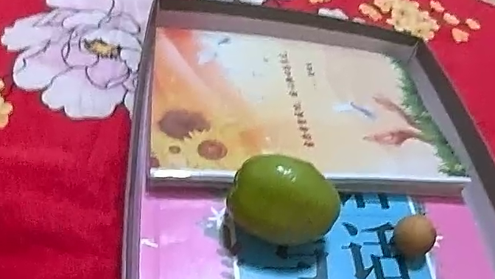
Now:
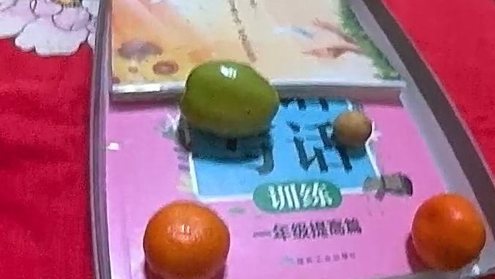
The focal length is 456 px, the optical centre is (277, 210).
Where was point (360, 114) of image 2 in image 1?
[424, 220]
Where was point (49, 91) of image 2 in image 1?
[78, 164]
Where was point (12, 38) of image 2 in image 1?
[39, 92]
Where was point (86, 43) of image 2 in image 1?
[122, 106]
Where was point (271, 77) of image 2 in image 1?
[329, 170]
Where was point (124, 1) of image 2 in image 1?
[168, 58]
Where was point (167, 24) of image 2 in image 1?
[216, 92]
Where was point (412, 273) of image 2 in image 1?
out of view
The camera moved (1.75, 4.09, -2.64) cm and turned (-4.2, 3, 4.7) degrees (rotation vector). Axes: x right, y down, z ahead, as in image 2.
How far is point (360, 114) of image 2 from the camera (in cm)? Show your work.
Match in image 1: (424, 220)
Lens distortion: too large to triangulate
Depth by eye ≈ 26.9 cm
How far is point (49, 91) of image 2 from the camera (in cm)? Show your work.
Match in image 1: (78, 164)
Lens distortion: too large to triangulate
Depth by eye ≈ 24.4 cm
